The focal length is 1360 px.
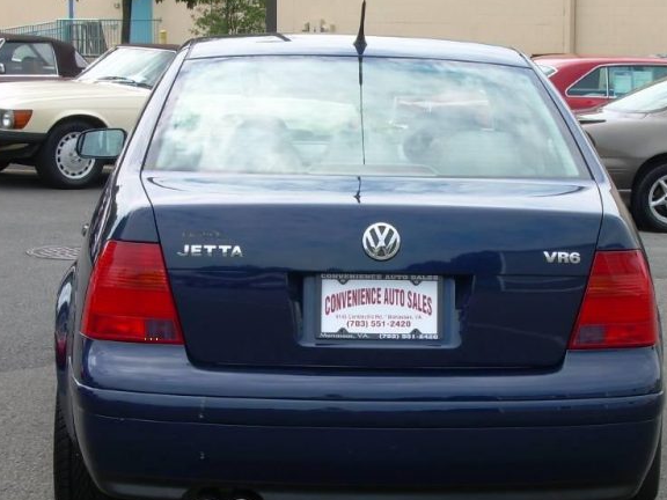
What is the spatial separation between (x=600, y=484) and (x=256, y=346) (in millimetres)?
974

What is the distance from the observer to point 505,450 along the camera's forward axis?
11.3ft

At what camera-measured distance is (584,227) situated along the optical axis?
11.8 ft

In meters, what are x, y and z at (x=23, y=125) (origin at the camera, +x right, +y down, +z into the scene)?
(-3.11, -1.25, 13.85)

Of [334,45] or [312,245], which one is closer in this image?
[312,245]

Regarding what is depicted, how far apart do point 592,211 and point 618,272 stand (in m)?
0.18

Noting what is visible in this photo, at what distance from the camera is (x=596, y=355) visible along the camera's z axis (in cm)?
357

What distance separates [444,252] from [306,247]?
13.9 inches

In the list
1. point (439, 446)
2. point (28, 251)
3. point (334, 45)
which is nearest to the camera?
point (439, 446)

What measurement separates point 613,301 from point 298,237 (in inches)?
33.9

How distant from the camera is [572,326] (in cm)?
356

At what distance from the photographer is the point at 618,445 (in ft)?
11.5

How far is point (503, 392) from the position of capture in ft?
11.4

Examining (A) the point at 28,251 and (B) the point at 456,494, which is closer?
(B) the point at 456,494

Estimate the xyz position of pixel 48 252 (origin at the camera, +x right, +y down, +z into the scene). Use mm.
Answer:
(-2044, 22, 9844)

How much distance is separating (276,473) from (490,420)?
0.56m

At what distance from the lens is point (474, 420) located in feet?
11.3

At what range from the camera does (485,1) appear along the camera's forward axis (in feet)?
108

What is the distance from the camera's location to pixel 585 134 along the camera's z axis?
4.40 meters

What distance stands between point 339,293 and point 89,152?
7.93ft

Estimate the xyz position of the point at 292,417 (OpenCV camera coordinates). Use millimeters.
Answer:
(-103, 419, 3414)

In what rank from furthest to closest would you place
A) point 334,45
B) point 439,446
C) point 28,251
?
1. point 28,251
2. point 334,45
3. point 439,446

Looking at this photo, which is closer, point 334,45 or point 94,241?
point 94,241
